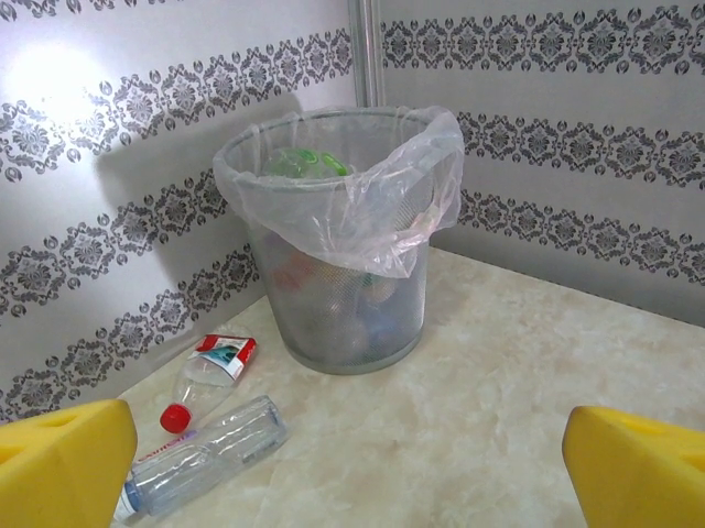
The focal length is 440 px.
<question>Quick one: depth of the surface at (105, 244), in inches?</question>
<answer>By my estimate, the surface at (105, 244) is 20.4 inches from the camera.</answer>
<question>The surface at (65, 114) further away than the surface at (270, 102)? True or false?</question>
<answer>False</answer>
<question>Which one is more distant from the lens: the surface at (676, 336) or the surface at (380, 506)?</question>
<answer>Measured from the camera, the farther of the surface at (676, 336) and the surface at (380, 506) is the surface at (676, 336).</answer>
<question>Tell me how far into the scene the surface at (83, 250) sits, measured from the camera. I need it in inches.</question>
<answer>The z-distance from the camera to the surface at (83, 250) is 19.7 inches.</answer>
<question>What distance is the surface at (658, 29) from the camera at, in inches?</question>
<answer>The camera is separated from the surface at (658, 29) by 19.3 inches.</answer>
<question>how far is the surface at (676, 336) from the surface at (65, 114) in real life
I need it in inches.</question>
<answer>As the crow flies, the surface at (65, 114) to the surface at (676, 336) is 30.7 inches.</answer>
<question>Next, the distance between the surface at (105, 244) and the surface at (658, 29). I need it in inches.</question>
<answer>The segment joining the surface at (105, 244) and the surface at (658, 29) has a length of 27.2 inches.</answer>
